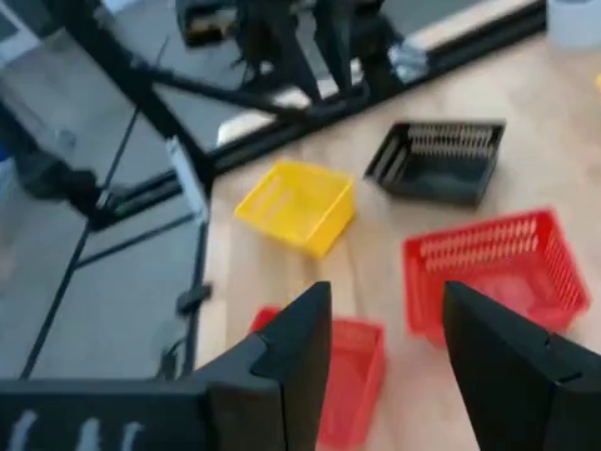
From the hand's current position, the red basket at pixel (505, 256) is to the right.
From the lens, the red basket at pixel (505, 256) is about 43 centimetres away.
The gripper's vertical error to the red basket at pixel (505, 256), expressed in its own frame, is 12 centimetres down.
